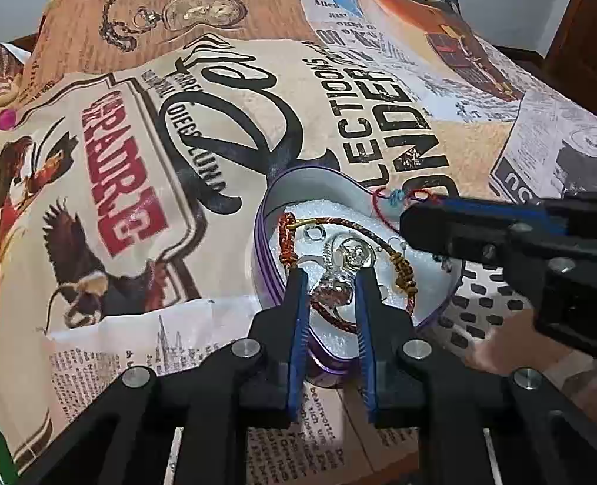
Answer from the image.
Q: The printed newspaper-collage bedspread near (110, 140) is how far from the spot at (433, 42)?
[A] 20in
[B] 14in
A: A
Q: Camera distance of the spot at (443, 367)?
[A] 1in
[B] 2in
[C] 5in
[D] 3in
A: D
Q: I need the depth offset of the spot at (514, 201) relative to the spot at (494, 246), please.
[A] 1in
[B] 2in
[C] 5in
[D] 3in
A: C
